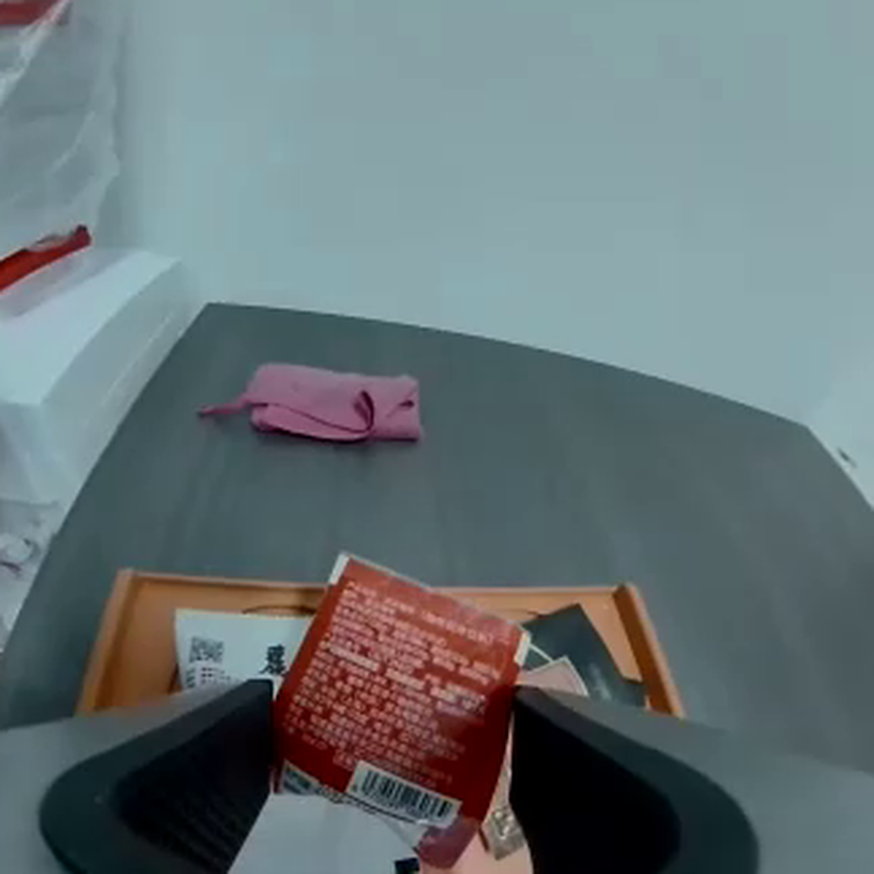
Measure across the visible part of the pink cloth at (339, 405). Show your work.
Physical size ≈ 15.9 cm
Opposite edges: (238, 395), (419, 414)
Size in pixels = √((419 - 238)² + (414 - 395)²) = 182 px
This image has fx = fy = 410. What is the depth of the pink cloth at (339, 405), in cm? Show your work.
Depth = focal length × physical size / size in pixels = 410 × 15.9 / 182 = 35.8 cm
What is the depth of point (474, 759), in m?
0.080
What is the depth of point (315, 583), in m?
0.253
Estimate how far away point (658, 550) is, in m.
0.325
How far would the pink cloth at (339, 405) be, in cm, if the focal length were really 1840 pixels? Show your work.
Depth = focal length × physical size / size in pixels = 1840 × 15.9 / 182 = 160.7 cm
